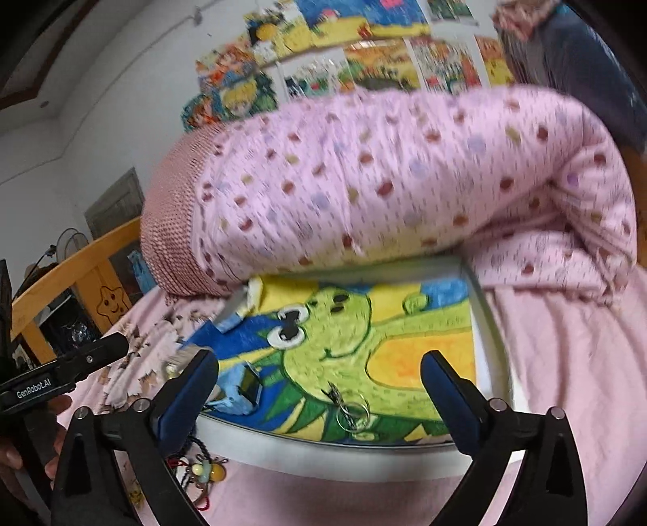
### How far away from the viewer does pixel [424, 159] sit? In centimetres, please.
21 centimetres

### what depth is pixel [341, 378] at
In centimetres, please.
24 centimetres

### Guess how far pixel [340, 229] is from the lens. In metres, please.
0.27 metres

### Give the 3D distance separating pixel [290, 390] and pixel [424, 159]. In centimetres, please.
27 centimetres

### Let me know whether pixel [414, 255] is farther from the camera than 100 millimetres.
yes

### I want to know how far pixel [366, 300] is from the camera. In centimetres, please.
33 centimetres

